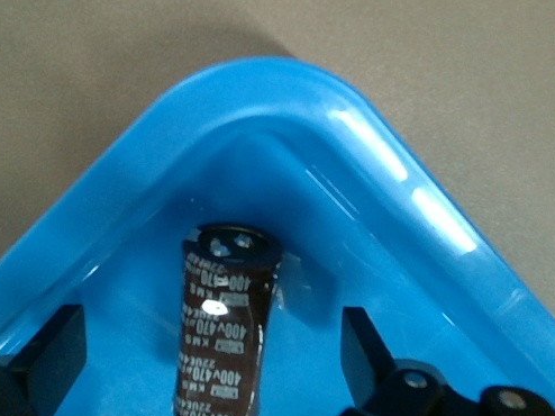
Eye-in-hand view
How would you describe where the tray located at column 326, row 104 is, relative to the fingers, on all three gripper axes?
Right 3.0 cm, up 8.2 cm and back 5.7 cm.
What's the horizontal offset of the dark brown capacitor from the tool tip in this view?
Right 0.6 cm.
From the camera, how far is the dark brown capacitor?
12.2 cm.
